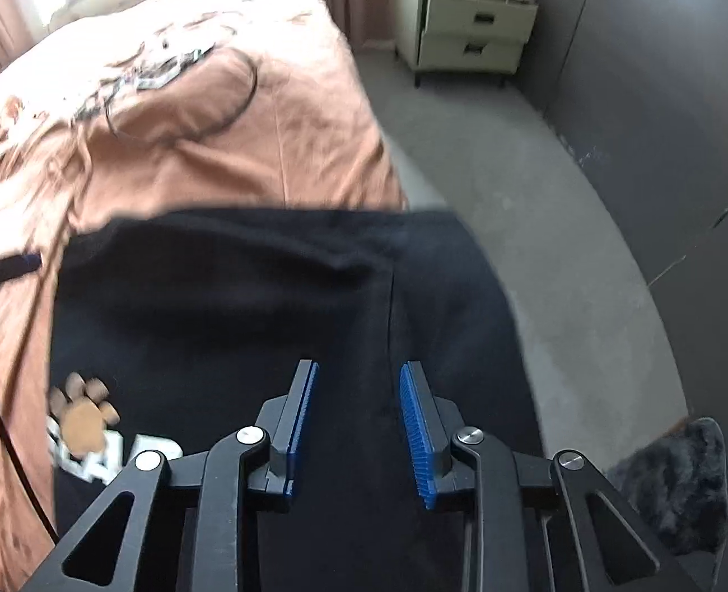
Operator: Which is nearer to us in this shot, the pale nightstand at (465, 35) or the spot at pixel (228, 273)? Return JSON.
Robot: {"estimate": "spot at pixel (228, 273)"}
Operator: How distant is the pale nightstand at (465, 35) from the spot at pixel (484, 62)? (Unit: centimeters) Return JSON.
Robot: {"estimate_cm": 17.8}
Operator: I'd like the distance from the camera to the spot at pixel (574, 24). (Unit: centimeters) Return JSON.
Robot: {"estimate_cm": 79.2}
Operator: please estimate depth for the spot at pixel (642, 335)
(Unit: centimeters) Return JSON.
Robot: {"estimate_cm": 77.2}
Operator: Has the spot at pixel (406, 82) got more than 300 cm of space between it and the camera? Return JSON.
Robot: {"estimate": false}
